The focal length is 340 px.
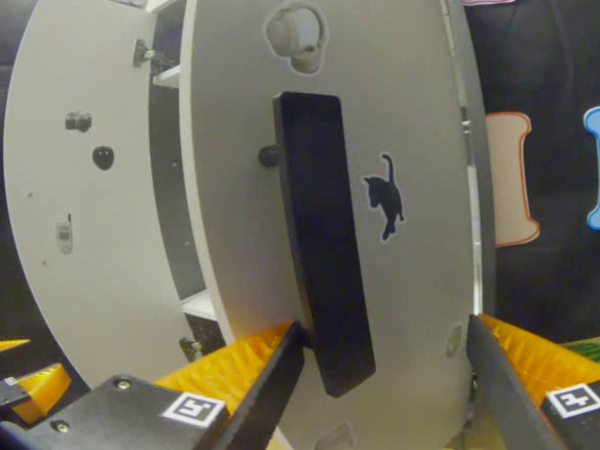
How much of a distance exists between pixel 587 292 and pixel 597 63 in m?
0.585

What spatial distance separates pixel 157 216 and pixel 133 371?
301 millimetres

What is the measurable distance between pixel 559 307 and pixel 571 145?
428 millimetres

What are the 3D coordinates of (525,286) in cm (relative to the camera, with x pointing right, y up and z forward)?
(48.5, -17.3, 59.3)

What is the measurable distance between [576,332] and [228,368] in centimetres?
85.1

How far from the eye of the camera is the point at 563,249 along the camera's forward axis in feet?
1.729

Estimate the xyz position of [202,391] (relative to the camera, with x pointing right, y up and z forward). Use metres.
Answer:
(-0.036, -0.064, 0.095)

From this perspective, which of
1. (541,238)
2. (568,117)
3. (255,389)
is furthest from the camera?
(541,238)

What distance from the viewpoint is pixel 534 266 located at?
57.1 cm

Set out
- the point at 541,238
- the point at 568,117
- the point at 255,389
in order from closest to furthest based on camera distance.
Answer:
1. the point at 255,389
2. the point at 568,117
3. the point at 541,238

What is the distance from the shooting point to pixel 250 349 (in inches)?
5.05

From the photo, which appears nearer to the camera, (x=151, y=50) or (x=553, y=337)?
(x=151, y=50)

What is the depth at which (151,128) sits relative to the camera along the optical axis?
51.4 cm

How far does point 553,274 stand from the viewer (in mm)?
553

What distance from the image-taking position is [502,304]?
0.632 metres

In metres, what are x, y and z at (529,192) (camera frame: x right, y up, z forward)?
(0.453, 0.064, 0.535)

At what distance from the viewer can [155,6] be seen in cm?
42.7

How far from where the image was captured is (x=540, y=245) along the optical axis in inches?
21.71

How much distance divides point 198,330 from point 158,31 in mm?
626

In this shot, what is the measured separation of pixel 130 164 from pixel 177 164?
115 mm

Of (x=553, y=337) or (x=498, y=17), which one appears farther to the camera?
(x=553, y=337)

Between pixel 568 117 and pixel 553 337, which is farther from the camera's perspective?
pixel 553 337

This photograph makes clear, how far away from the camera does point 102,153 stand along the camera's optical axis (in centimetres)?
42.1
